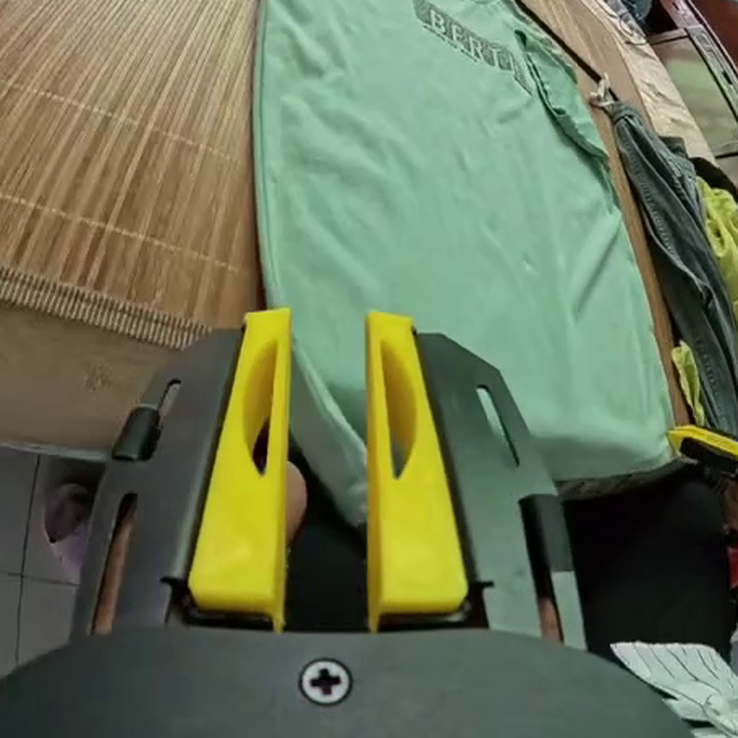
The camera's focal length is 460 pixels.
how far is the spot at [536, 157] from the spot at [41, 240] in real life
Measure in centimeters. 53.9 cm.
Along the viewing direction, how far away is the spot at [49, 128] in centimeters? 19.1 cm.
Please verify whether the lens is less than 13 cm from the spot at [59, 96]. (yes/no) No.
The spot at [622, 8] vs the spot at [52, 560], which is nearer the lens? The spot at [52, 560].
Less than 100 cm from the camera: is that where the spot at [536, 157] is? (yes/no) Yes.
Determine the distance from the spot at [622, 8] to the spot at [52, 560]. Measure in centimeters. 274.0 cm.
